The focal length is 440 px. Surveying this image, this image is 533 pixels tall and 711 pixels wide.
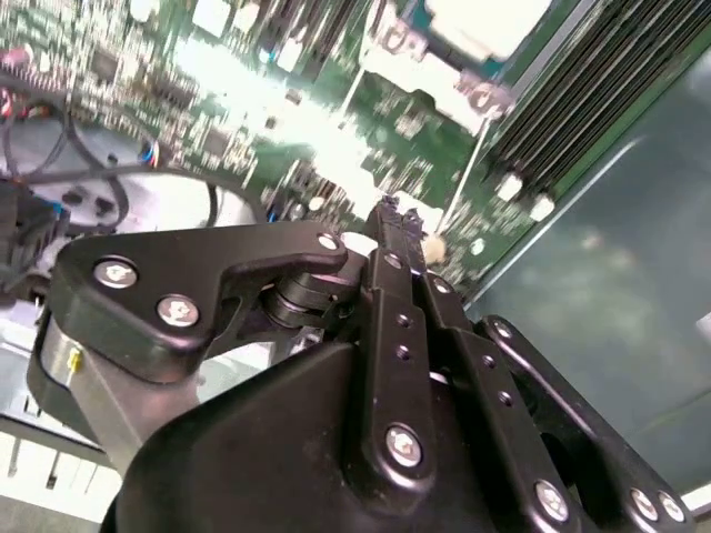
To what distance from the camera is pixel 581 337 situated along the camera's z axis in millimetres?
201

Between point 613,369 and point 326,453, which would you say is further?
point 613,369

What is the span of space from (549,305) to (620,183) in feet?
0.206

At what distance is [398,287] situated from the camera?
111 millimetres

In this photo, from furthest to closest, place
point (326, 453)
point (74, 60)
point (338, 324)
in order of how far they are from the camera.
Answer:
point (74, 60)
point (338, 324)
point (326, 453)

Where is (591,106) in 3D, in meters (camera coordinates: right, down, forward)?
(0.107, -0.071, 0.196)

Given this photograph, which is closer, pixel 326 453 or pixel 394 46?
pixel 326 453

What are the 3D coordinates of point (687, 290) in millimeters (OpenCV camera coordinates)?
(133, 10, 174)

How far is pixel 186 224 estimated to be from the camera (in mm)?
263

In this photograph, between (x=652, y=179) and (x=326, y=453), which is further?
(x=652, y=179)

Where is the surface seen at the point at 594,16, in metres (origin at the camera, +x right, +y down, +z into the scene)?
(0.098, -0.101, 0.177)

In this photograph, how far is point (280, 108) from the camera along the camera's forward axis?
20.7 cm

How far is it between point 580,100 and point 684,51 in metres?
0.042

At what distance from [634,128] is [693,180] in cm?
4.9

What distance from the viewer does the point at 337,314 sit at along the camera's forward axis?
117 mm

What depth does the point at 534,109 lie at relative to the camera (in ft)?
0.652

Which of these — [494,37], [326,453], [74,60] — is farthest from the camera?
[74,60]

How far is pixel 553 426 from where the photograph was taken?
0.100 metres

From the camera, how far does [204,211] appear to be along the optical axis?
257 millimetres

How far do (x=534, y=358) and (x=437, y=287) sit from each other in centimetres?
3.2

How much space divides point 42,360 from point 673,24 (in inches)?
9.42

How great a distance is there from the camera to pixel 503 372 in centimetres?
9.3

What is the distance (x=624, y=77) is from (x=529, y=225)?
0.080 m
